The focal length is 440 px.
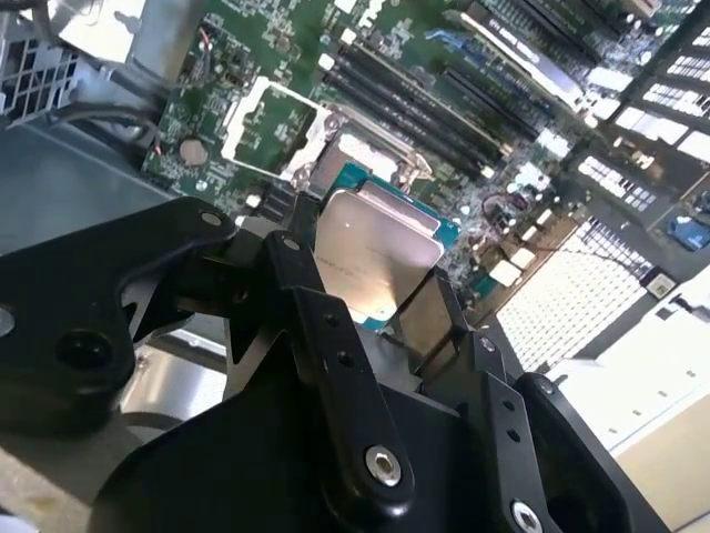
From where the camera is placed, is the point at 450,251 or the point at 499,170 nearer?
the point at 499,170

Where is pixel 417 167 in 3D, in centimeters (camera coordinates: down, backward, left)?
(-7.7, -34.4, -5.0)

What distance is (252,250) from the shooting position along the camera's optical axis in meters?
0.109

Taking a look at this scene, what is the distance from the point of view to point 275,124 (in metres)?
0.326

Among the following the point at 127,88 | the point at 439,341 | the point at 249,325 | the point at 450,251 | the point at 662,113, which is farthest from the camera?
the point at 450,251

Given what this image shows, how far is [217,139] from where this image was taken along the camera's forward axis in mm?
330

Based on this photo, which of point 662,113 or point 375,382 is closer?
point 375,382

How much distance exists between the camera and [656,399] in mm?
545

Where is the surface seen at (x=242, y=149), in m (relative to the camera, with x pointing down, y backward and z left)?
(-0.089, -0.334, 0.085)

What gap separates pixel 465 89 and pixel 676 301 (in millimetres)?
190

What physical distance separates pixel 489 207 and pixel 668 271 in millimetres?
143

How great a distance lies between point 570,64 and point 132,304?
33.8 centimetres

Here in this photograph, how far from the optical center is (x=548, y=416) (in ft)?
0.338

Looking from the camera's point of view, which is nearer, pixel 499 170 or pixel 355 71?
pixel 355 71

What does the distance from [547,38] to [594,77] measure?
0.048 m

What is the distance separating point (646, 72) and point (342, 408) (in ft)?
1.203

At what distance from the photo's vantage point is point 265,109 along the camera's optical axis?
31.9 centimetres

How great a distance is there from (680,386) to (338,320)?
0.617 m

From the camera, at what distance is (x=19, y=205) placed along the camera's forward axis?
27.2cm

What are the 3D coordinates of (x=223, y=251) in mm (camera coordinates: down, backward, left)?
(-3, -104, 31)

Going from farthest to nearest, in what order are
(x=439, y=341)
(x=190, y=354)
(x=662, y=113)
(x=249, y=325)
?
(x=662, y=113) → (x=190, y=354) → (x=439, y=341) → (x=249, y=325)

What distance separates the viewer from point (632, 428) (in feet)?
1.879

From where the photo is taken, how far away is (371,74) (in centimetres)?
30.8
